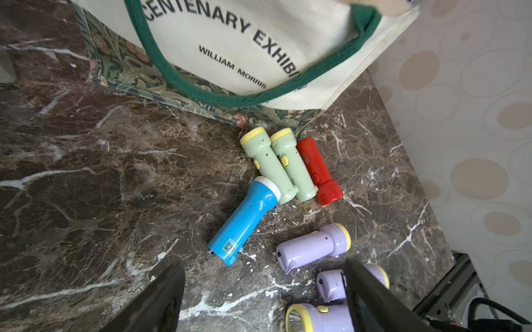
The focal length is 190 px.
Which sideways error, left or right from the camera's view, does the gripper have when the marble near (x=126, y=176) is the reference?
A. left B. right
B. right
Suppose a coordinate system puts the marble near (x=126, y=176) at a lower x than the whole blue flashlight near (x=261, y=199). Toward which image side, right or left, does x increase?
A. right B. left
A. right
